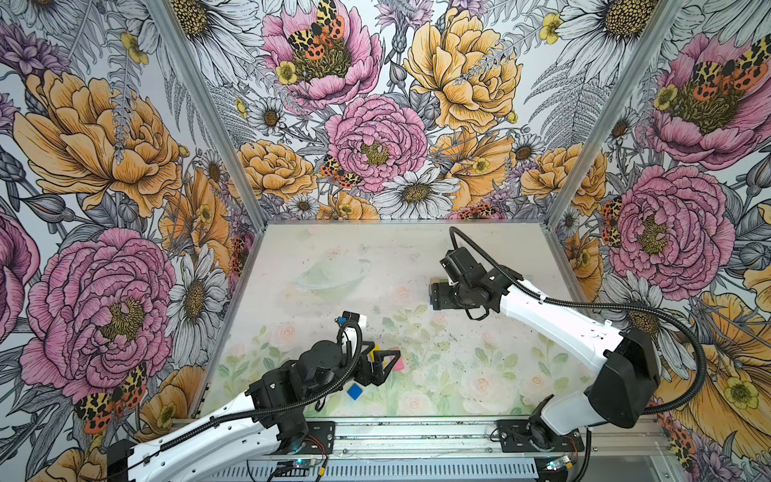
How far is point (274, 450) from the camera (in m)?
0.637
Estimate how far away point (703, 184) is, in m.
0.666
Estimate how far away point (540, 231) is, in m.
1.219
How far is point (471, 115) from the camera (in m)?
0.945
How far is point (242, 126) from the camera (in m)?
0.960
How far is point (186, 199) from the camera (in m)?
0.830
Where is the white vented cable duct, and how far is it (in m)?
(378, 470), 0.718 m
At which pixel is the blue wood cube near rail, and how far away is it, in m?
(355, 391), 0.821 m
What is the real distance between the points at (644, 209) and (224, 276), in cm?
126.9
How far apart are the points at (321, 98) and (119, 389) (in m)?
0.861
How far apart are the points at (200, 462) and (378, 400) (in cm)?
42.2
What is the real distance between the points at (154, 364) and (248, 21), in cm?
86.1
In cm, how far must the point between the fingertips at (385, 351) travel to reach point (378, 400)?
19.0
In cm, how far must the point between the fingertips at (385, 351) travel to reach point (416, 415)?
21.9
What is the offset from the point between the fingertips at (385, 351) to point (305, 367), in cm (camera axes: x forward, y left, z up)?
-19.9, 13.0, 3.9
